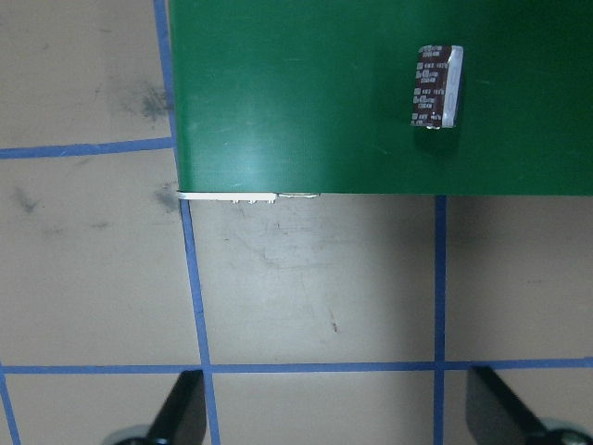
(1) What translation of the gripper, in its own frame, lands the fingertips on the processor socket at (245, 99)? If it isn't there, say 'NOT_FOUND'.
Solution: NOT_FOUND
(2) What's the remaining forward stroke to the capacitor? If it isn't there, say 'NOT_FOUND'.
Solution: Something like 5.9 inches.
